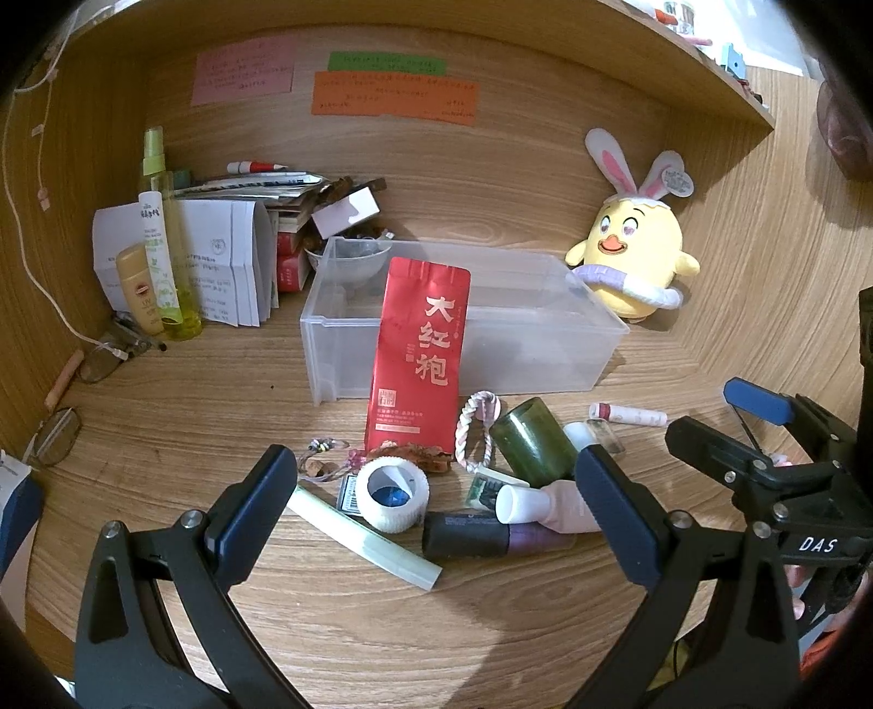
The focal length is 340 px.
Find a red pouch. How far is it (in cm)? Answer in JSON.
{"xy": [420, 355], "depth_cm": 21.0}
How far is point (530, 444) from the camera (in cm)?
19.3
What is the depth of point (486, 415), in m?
0.226
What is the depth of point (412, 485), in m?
0.171
